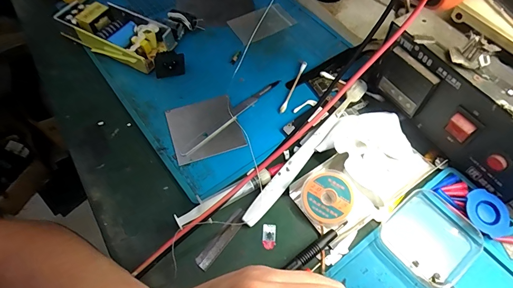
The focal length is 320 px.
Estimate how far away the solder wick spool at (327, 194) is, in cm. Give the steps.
Opposite edges: (328, 170), (328, 225)
Real span across the line of sight ≈ 4.6 cm
Span in pixels = 225 - 170 = 55 px
Depth = focal length * real span / span in pixels = 320 * 4.6 / 55 = 26.8 cm
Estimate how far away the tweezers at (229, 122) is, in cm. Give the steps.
Opposite edges: (184, 156), (271, 83)
Real span across the line of sight ≈ 11.3 cm
Span in pixels = sqrt((271 - 184)^2 + (156 - 83)^2) = 114 px
Depth = focal length * real span / span in pixels = 320 * 11.3 / 114 = 31.7 cm
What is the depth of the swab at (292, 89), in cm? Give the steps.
Opposite edges: (305, 61), (280, 113)
Real span across the line of sight ≈ 6.0 cm
Span in pixels = sqrt((305 - 280)^2 + (113 - 61)^2) = 58 px
Depth = focal length * real span / span in pixels = 320 * 6.0 / 58 = 33.1 cm
